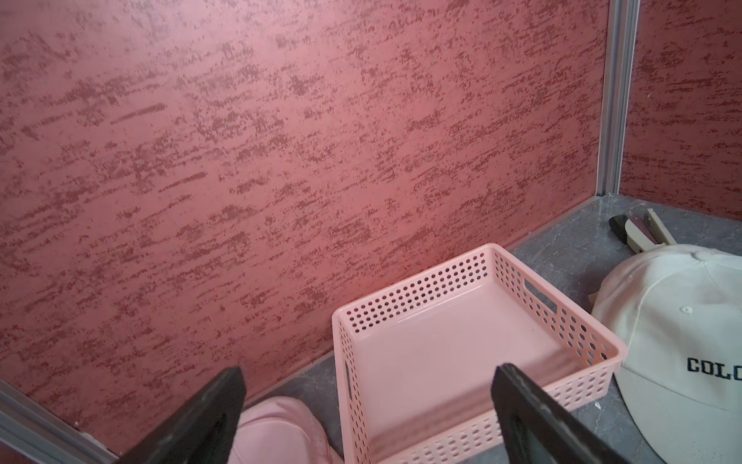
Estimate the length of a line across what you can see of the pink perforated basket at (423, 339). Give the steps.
Actual size ~ 34.2 cm
Edge pixels: (340, 410), (579, 307)
Size in the image = sqrt((579 - 340)**2 + (410 - 307)**2) = 260 px
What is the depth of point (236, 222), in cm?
40.7
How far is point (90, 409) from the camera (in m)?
0.429
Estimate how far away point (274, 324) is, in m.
0.493
